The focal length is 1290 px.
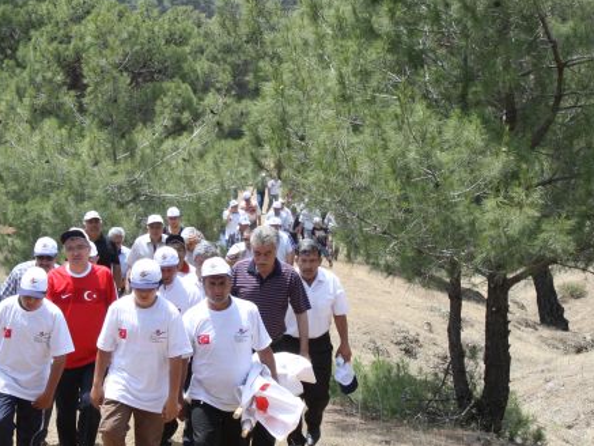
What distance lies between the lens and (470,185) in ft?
40.7

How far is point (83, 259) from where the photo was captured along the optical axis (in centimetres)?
916

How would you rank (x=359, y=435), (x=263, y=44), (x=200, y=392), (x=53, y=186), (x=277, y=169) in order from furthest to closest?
(x=263, y=44) > (x=53, y=186) > (x=277, y=169) > (x=359, y=435) > (x=200, y=392)

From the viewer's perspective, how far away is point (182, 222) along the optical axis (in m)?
20.9

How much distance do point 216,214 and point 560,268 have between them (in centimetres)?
721

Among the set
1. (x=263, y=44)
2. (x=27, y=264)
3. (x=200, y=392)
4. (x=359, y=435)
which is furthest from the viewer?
(x=263, y=44)

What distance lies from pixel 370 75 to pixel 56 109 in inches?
384

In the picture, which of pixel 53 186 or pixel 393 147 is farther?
pixel 53 186

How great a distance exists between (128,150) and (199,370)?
1337cm

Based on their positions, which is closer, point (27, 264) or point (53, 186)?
point (27, 264)

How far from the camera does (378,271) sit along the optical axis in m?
13.9

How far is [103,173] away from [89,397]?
11.1m

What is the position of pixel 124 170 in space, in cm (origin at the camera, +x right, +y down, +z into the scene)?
(-275, -83, 2043)

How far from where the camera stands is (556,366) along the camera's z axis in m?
20.7

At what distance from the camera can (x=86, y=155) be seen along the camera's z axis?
2008cm

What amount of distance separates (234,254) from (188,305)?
1.06m

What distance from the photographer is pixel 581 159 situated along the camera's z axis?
13471mm

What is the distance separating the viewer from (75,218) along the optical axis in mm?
19358

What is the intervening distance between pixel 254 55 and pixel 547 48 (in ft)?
85.6

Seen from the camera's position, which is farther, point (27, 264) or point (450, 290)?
point (450, 290)

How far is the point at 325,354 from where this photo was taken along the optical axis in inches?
409

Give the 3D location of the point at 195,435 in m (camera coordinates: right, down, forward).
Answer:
(-0.63, 1.32, 7.96)

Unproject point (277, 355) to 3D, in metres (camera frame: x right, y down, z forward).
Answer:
(-0.13, 0.89, 8.69)
